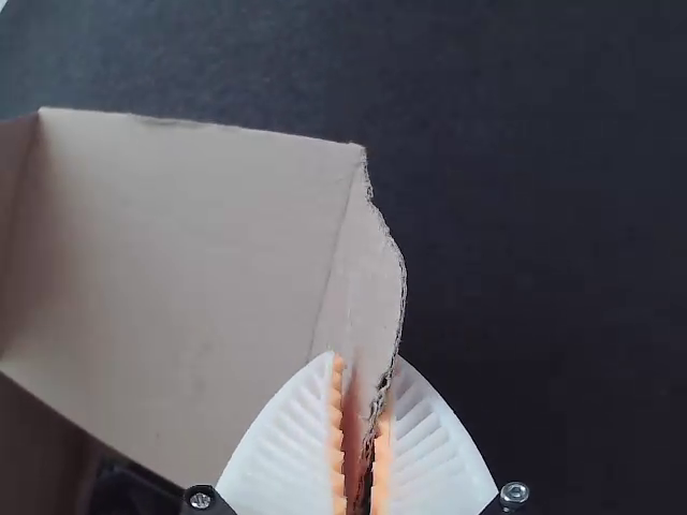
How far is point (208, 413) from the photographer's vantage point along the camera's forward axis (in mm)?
186

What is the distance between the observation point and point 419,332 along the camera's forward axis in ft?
0.901

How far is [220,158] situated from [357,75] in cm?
16.0

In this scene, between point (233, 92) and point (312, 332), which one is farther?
point (233, 92)

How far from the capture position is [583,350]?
249mm

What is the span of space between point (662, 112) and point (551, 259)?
11.1 centimetres

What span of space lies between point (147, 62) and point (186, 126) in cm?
23.0

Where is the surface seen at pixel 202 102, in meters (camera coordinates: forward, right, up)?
(0.359, -0.097, 0.109)

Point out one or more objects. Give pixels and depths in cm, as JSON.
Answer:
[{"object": "lid", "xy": [181, 290], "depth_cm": 19.6}]

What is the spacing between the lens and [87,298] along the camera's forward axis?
0.211 meters

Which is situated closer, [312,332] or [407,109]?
[312,332]

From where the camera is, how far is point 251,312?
0.186m

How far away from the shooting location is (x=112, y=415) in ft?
0.654

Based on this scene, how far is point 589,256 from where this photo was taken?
0.854 feet

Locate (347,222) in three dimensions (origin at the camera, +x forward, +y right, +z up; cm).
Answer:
(17.6, -0.1, 1.4)

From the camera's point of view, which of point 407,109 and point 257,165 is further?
point 407,109

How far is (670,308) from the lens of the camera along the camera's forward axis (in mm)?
240

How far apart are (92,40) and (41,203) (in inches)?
10.82
